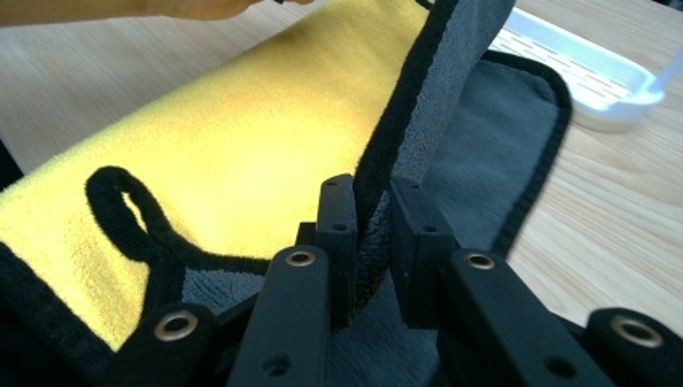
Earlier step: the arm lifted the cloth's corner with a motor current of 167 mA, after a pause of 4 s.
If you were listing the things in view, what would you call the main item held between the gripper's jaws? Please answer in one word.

Towel

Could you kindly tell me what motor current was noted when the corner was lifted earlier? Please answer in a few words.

167 mA

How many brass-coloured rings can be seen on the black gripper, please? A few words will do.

Four brass-coloured rings

Is distance camera to the surface at (91, 305) smaller than 80 millimeters? Yes or no?

no

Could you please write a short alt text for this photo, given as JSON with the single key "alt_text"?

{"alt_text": "Black gripper jaws holding the edge of a yellow and grey cloth on a pale wood-grain surface, with a white tray behind"}

